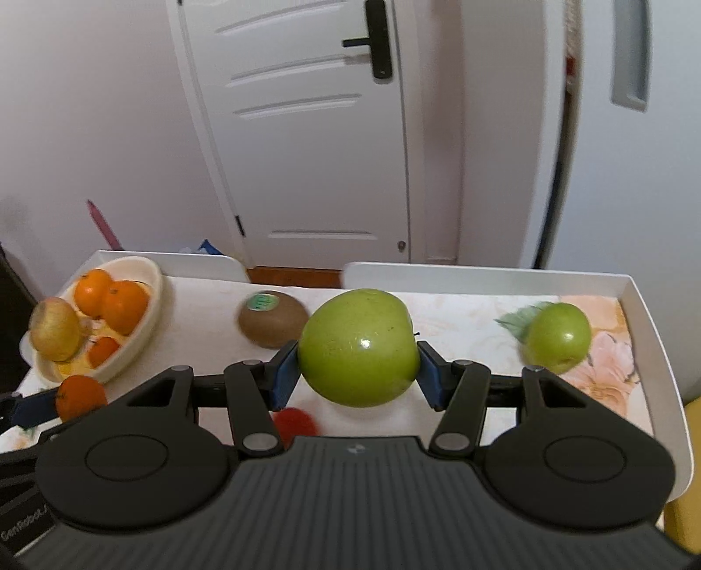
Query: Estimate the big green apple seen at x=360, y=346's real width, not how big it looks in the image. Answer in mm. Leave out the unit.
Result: 43
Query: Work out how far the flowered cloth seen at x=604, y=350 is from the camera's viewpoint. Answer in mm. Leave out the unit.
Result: 205
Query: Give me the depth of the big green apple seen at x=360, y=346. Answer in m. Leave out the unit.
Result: 0.107
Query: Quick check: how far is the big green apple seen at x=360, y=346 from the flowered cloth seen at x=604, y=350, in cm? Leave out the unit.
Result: 22.9
